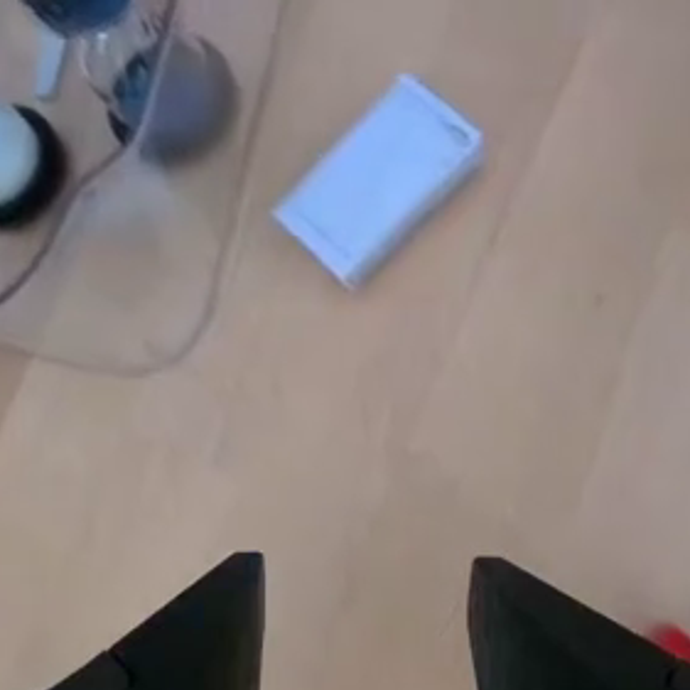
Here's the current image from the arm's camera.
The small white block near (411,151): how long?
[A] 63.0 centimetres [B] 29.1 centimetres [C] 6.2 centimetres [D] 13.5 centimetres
C
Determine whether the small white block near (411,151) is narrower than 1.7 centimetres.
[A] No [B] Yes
A
